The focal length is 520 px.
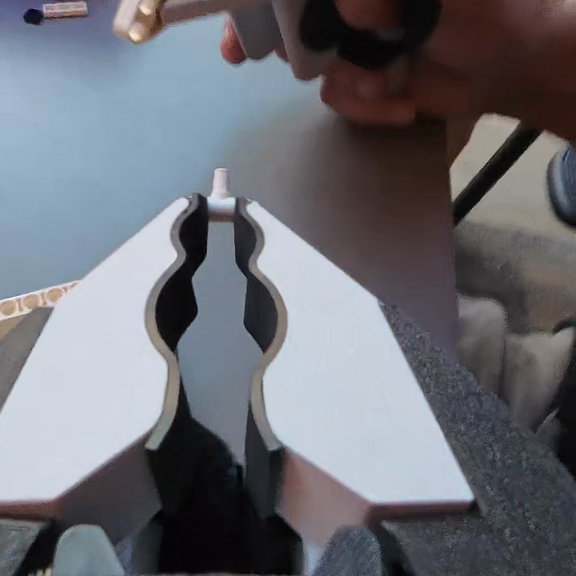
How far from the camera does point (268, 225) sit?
0.122m

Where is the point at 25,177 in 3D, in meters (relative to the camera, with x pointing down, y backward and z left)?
(-0.050, -0.219, 0.120)

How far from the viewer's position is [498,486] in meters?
0.071

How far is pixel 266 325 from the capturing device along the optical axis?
4.11 inches

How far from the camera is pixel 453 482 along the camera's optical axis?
0.071 meters

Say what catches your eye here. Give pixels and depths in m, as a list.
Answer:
- tabletop (75, 112): 0.242 m
- short white beam (142, 2): 0.141 m

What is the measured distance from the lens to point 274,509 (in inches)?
3.08

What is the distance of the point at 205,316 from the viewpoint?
210mm

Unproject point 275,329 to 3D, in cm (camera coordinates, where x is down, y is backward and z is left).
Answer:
(0.7, -9.4, 0.3)

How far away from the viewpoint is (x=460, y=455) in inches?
2.93

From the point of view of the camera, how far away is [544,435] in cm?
36.7
